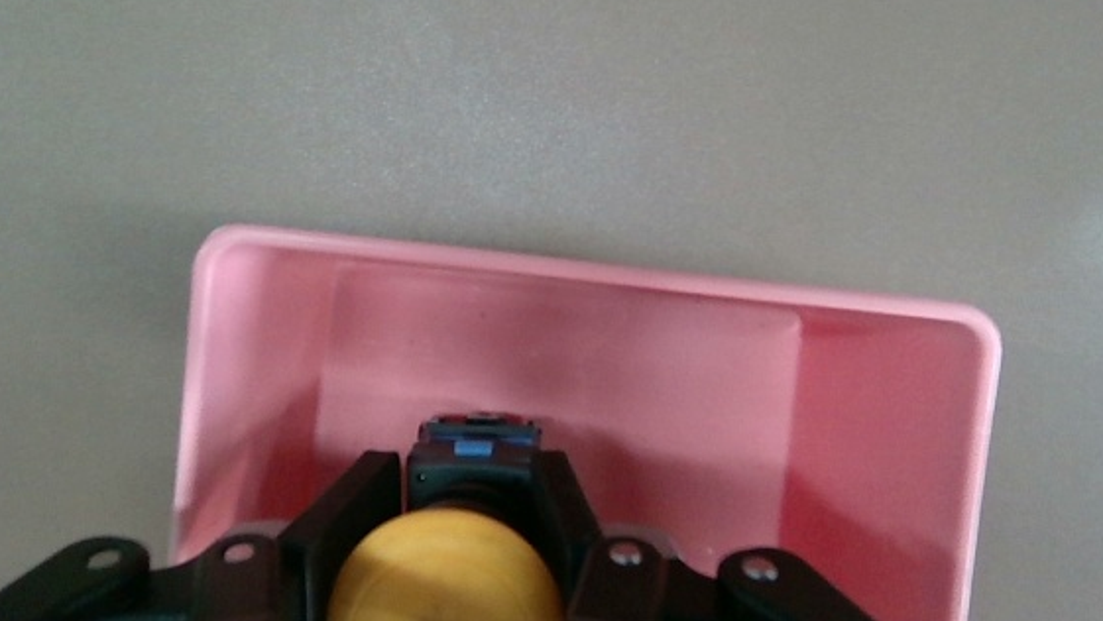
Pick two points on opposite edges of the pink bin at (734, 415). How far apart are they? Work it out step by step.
Actual size ~ 14.2 cm
Opposite edges: (184, 396), (980, 496)
Apparent size = sqrt((980 - 184)**2 + (496 - 396)**2) = 802 px
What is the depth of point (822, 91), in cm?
20.4
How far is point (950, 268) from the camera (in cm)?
20.6
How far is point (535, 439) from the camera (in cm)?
17.2
